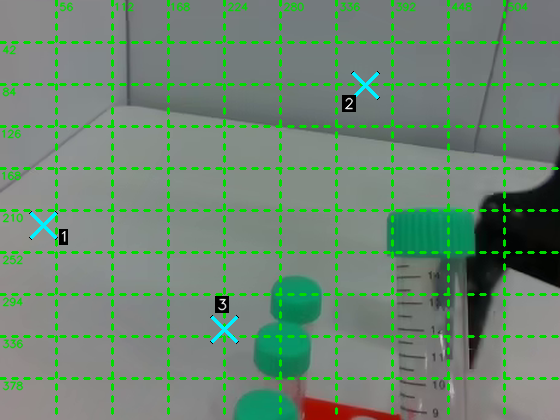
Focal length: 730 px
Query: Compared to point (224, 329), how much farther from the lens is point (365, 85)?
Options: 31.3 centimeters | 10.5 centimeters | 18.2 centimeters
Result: 31.3 centimeters
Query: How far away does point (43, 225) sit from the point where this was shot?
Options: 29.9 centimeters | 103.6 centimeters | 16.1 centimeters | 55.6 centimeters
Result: 55.6 centimeters
